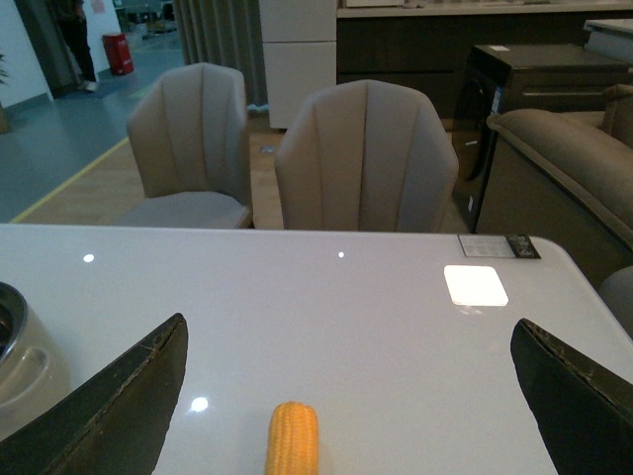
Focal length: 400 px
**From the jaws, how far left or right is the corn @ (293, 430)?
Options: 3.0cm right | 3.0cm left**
3.0cm left

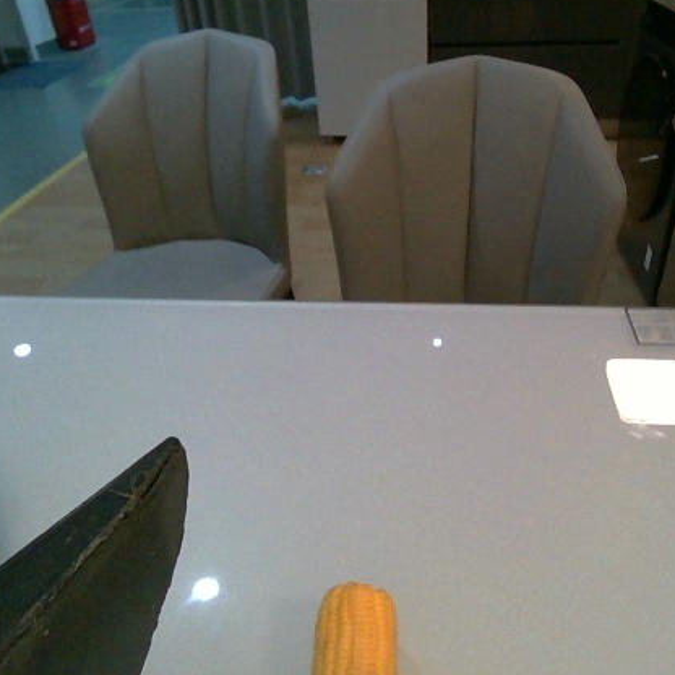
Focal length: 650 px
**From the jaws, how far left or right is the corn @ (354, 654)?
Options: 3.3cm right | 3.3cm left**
3.3cm left

